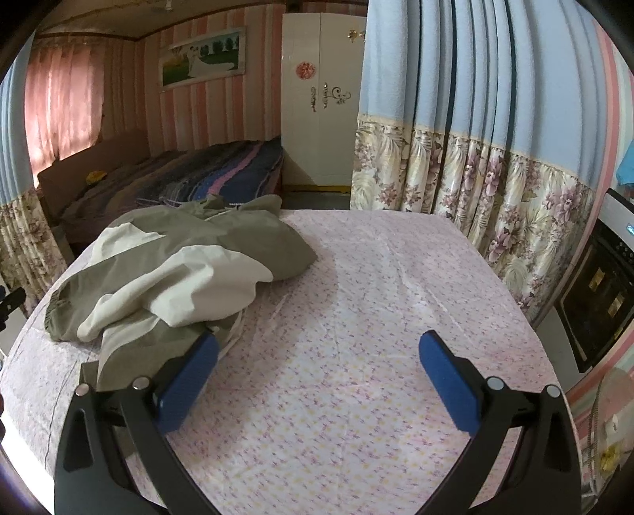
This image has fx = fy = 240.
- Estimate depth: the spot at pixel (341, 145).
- 96.6 inches.
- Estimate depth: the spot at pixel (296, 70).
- 77.5 inches.
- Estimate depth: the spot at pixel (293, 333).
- 11.9 inches.
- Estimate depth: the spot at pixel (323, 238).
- 19.7 inches.
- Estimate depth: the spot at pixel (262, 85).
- 97.5 inches.
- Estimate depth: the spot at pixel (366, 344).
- 11.4 inches.
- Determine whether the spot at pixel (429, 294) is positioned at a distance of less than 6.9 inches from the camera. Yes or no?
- No.
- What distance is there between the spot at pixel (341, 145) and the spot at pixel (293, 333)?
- 100.7 inches.
